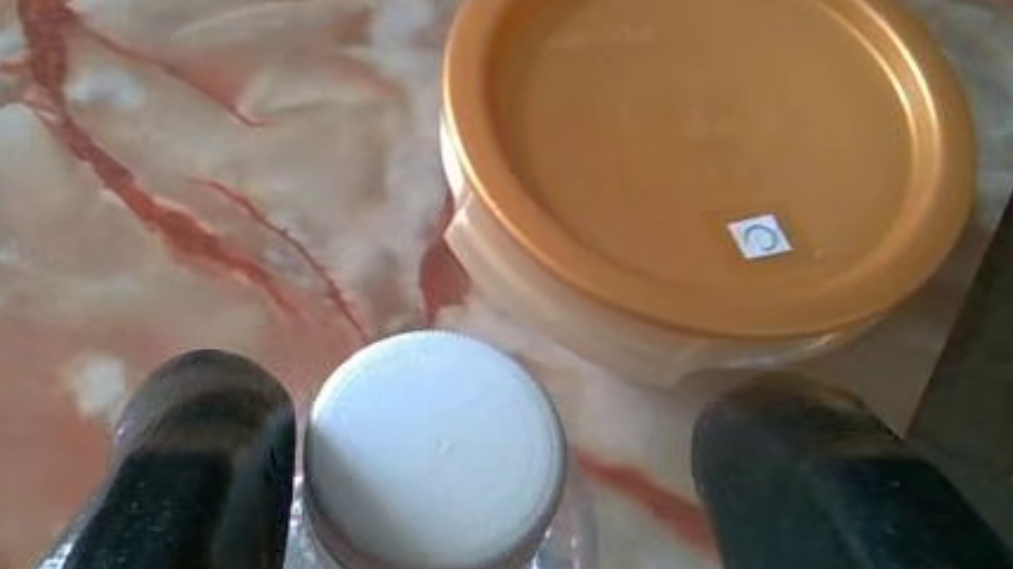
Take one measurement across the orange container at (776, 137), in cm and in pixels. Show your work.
True size ≈ 13.0 cm
Opposite edges: (443, 163), (971, 122)
Size in the image = √((971 − 443)² + (163 − 122)²) = 530 px
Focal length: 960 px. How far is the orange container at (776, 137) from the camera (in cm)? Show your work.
Distance = focal length × true size / size in the image = 960 × 13.0 / 530 = 23.5 cm
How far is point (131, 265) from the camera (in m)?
0.256
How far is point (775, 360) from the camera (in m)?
0.211
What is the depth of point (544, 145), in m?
0.218
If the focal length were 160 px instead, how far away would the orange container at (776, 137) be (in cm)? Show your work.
Distance = focal length × true size / size in the image = 160 × 13.0 / 530 = 3.9 cm
